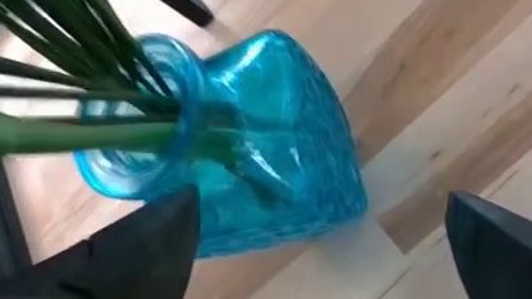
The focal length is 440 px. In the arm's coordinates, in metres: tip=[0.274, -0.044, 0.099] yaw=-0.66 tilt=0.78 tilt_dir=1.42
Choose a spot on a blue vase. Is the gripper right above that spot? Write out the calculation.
Blue vase: at (289, 192)
Spot straight below the gripper: (409, 240)
Gap right in the image ~ -0.024 m
Gap up in the image ~ 0.012 m
Image right, in the arm's axes = (cos(yaw), sin(yaw)) = (cos(-0.66), sin(-0.66)) = (0.790, -0.613)
Image up, in the arm's axes = (-sin(yaw), cos(yaw)) = (0.613, 0.790)
Move = gap right * image right + gap up * image up = -0.024 * (0.790, -0.613) + 0.012 * (0.613, 0.790) = (-0.012, 0.024) m
New position = tip + move = (0.274, -0.044) + (-0.012, 0.024) = (0.262, -0.020) m
Length of the move = sqrt((-0.012)**2 + 0.024**2) = 0.027 m
Lined up (within 0.02 m)? 0.027 >= 0.02, so no
